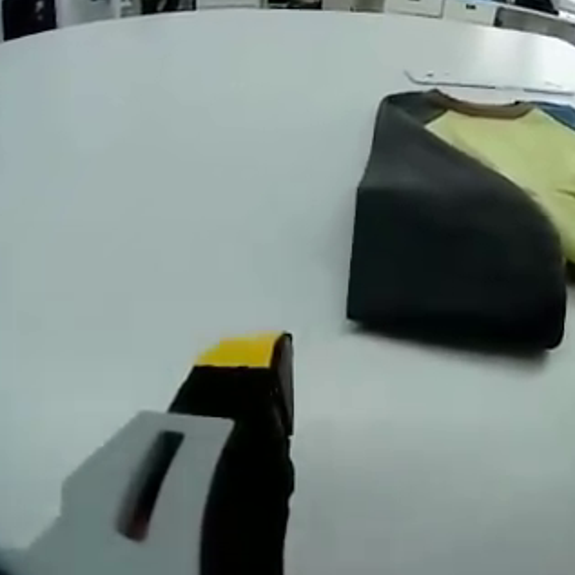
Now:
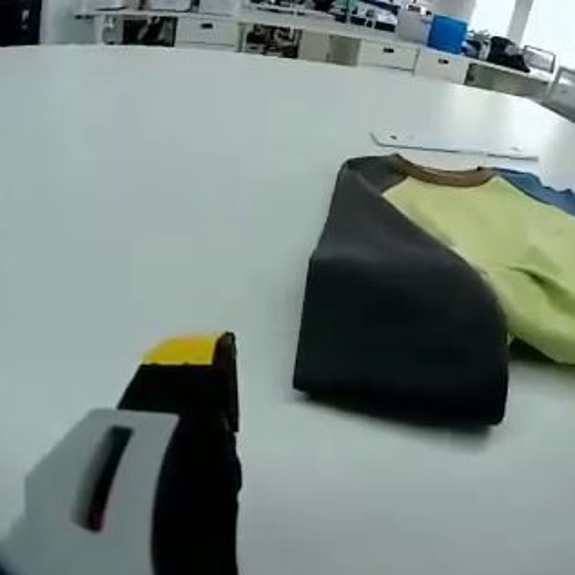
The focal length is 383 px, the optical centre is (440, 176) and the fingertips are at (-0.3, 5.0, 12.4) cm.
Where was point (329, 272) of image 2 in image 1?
[377, 202]
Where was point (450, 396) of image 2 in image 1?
[507, 319]
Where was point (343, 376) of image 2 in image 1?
[396, 305]
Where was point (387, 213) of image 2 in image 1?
[431, 143]
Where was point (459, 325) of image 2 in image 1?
[513, 249]
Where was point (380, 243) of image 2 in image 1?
[427, 172]
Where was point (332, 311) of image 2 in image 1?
[383, 240]
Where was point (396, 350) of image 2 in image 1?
[451, 274]
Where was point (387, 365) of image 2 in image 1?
[442, 289]
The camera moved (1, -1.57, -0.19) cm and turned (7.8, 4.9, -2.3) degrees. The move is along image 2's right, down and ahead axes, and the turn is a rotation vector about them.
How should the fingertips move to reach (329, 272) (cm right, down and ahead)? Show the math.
Same point in image 1: (377, 202)
Lens distortion: too large to triangulate
Estimated depth ≈ 21.5 cm
Right of the camera ≈ -6.6 cm
Down from the camera ≈ 5.7 cm
From the fingertips = (right, down, depth) − fingertips = (-6.6, 5.7, 21.5) − (-0.3, 5.0, 12.4) = (-6.3, 0.7, 9.1) cm
Between the fingers? no
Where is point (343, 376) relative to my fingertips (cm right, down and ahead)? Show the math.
Same point in image 1: (396, 305)
Lens distortion: too large to triangulate
Estimated depth ≈ 16.6 cm
Right of the camera ≈ -4.8 cm
Down from the camera ≈ 9.8 cm
From the fingertips = (right, down, depth) − fingertips = (-4.8, 9.8, 16.6) − (-0.3, 5.0, 12.4) = (-4.5, 4.8, 4.2) cm
Between the fingers? no
